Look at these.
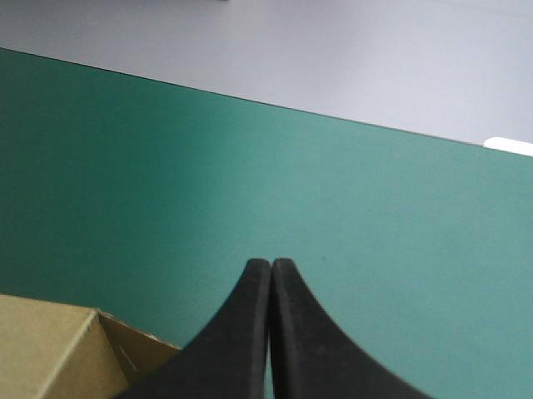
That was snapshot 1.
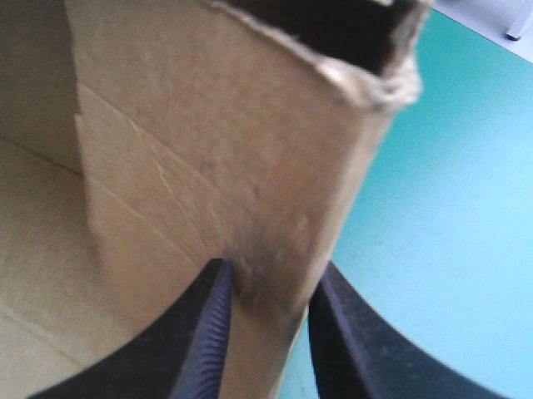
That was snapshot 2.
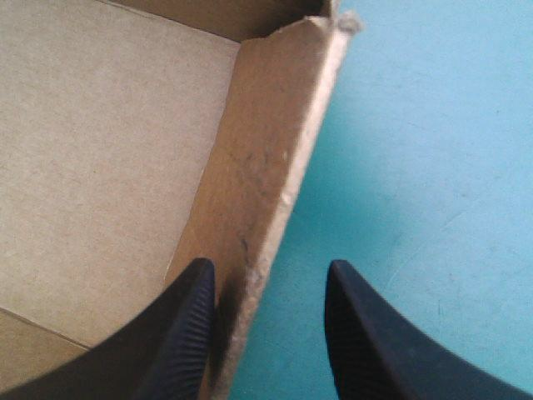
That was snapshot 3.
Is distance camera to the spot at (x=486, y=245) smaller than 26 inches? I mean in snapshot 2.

yes

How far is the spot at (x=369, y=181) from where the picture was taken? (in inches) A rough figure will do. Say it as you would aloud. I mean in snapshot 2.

twelve inches

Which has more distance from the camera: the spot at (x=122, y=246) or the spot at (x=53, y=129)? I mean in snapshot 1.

the spot at (x=53, y=129)

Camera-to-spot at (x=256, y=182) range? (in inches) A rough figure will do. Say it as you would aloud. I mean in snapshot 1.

twenty inches

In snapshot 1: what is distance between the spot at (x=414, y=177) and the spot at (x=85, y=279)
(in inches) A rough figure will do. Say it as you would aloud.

sixteen inches

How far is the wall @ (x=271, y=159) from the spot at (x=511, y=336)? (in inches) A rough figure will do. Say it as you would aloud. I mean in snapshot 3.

six inches

